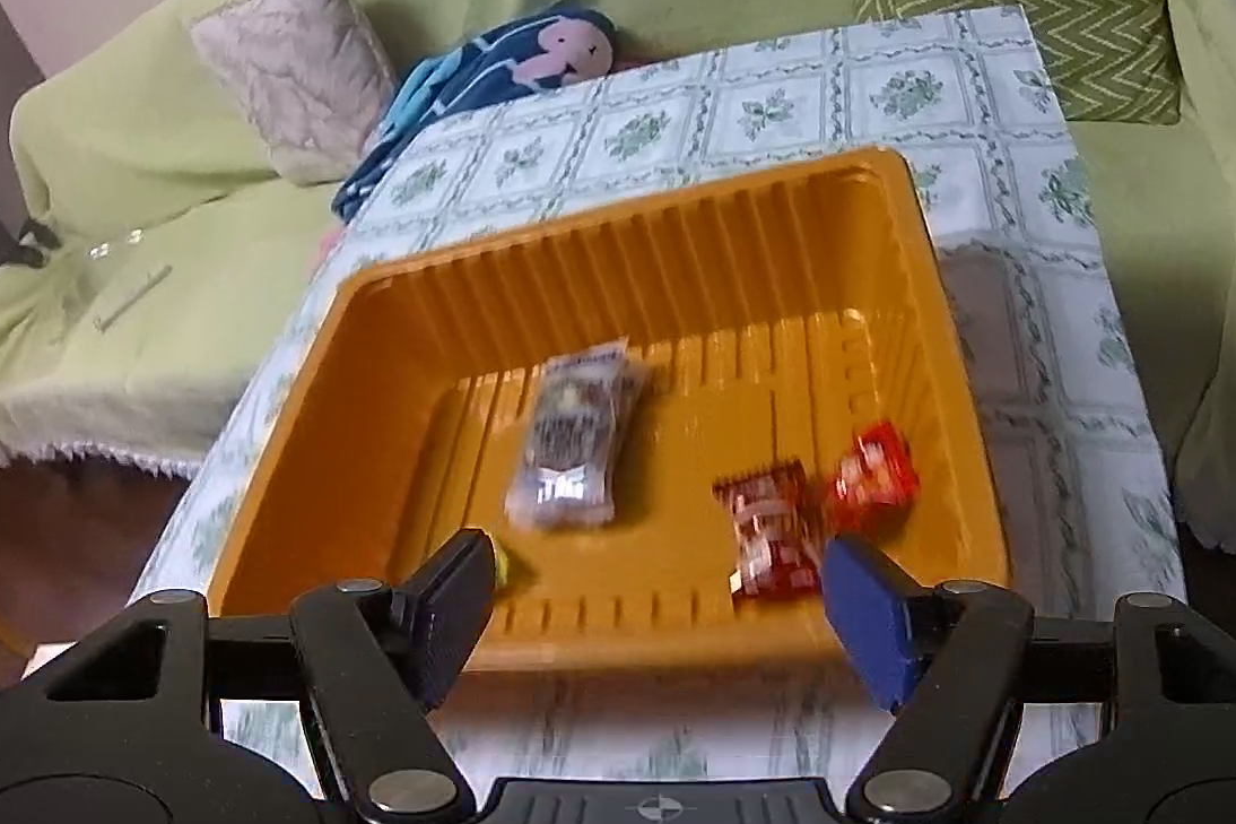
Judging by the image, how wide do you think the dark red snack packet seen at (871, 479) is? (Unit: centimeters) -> 3 centimeters.
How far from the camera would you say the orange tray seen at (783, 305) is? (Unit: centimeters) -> 37 centimeters.
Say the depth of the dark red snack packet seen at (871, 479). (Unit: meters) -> 0.27 meters.
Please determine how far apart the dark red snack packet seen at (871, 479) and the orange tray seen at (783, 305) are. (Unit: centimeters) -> 12 centimeters.
